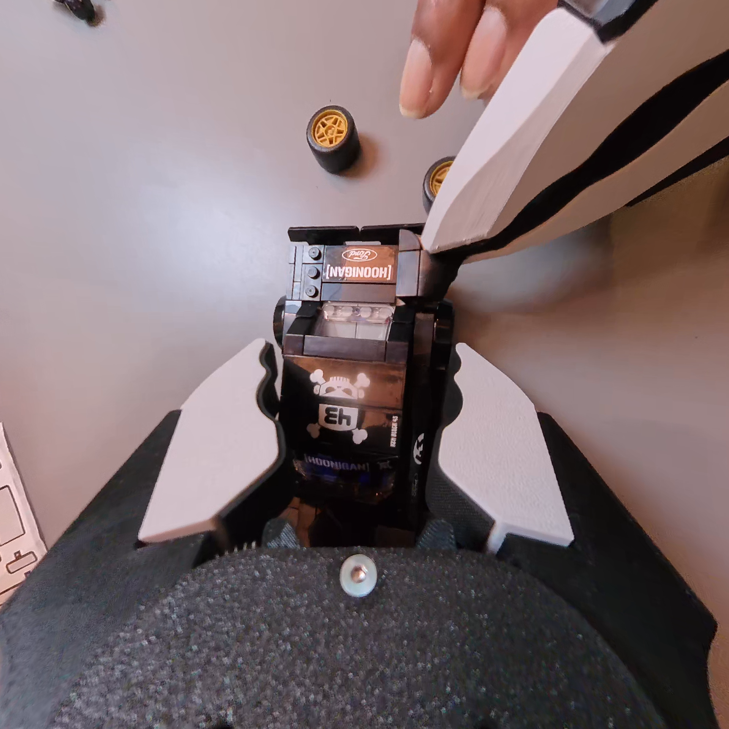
- Of the two, pixel column 475, row 549 and pixel column 334, row 124, which is closest to the camera?
- Pixel column 475, row 549
- What distance separates pixel column 251, row 475 from the camera (centimeters)? No need to be exact.
- Around 7 cm
- Quick sanity check: pixel column 397, row 55 more than 40 cm out from the camera? (Y/N)
- N
- How far is pixel column 529, row 448 from where the picture was taken (centimeters)? No need to be exact.
- Around 8 cm
- Which object, pixel column 718, row 420 or pixel column 183, row 84, has more distance to the camera?
- Pixel column 183, row 84
